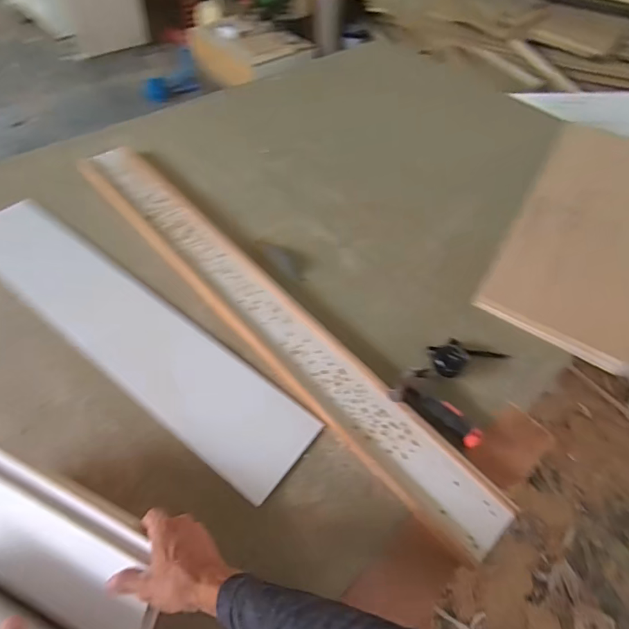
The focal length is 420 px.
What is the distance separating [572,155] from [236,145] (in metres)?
0.928

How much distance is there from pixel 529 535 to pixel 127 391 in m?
1.298

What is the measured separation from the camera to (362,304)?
2.771ft

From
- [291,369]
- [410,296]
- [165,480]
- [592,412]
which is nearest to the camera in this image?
[165,480]

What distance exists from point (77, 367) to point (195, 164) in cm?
60.5

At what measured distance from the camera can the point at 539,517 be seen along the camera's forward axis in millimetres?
1352

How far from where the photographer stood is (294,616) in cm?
38.2

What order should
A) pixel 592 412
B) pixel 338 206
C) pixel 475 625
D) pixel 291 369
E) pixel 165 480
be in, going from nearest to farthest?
pixel 165 480 → pixel 291 369 → pixel 338 206 → pixel 475 625 → pixel 592 412

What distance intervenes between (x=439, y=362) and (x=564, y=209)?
0.555 meters

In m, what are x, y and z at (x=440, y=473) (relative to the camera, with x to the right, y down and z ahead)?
(0.191, 0.241, 0.637)

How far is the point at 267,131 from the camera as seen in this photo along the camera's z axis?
1248 mm

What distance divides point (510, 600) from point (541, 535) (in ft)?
0.772

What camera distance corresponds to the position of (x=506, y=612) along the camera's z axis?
3.847 feet

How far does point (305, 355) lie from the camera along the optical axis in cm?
74.7

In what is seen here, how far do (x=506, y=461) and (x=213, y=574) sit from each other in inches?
18.32

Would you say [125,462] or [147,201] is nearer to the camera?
[125,462]

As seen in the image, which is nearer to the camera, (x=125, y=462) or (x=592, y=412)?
(x=125, y=462)

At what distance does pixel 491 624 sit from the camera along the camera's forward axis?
1156 mm

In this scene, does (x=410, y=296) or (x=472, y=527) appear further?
(x=410, y=296)

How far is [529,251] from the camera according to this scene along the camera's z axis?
3.100ft

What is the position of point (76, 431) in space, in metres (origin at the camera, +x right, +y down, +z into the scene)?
(-0.364, 0.180, 0.643)

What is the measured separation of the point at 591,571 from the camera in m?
1.253

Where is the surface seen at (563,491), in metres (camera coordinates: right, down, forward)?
(0.819, 0.582, 1.382)
